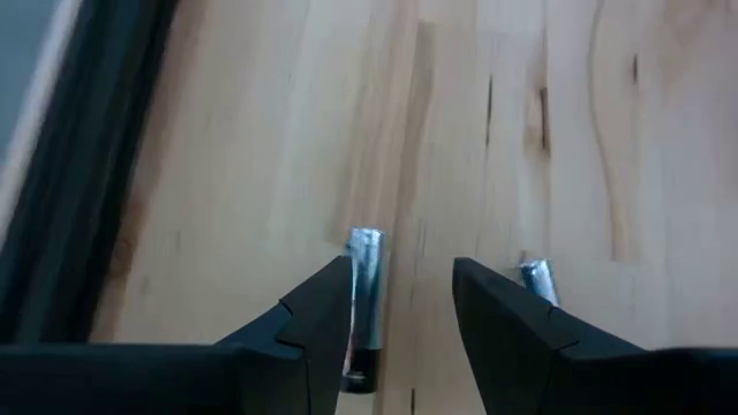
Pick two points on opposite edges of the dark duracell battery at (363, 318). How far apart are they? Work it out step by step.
True size ≈ 5.2 cm
Edges: (361, 392), (366, 229)
Size in pixels = √((366 - 361)² + (392 - 229)²) = 163 px
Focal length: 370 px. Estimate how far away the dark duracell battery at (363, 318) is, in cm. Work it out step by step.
Distance = focal length × true size / size in pixels = 370 × 5.2 / 163 = 11.8 cm
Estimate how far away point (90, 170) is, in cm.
11.8
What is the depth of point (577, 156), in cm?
13.6
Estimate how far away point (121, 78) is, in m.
0.126
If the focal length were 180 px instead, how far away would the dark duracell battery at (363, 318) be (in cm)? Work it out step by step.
Distance = focal length × true size / size in pixels = 180 × 5.2 / 163 = 5.7 cm
